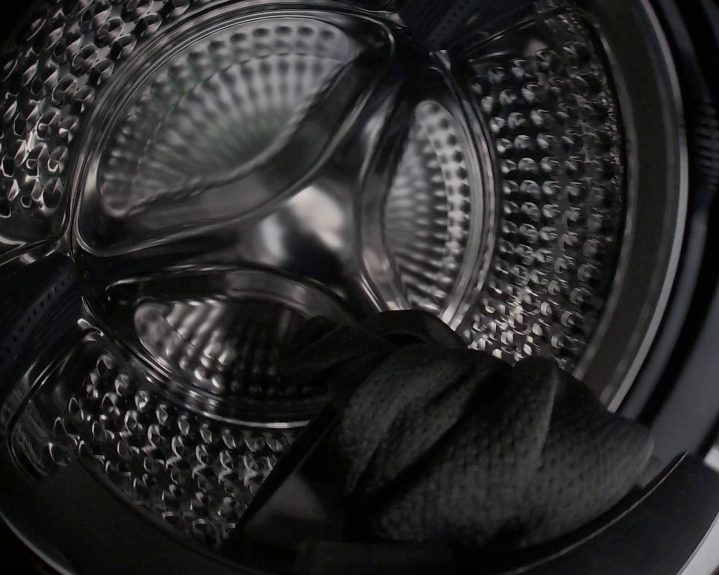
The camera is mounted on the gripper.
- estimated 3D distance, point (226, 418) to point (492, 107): 0.500 m
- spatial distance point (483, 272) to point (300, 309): 0.257 m
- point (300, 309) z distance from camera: 0.207 m
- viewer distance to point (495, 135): 0.210 m
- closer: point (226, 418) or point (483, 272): point (226, 418)
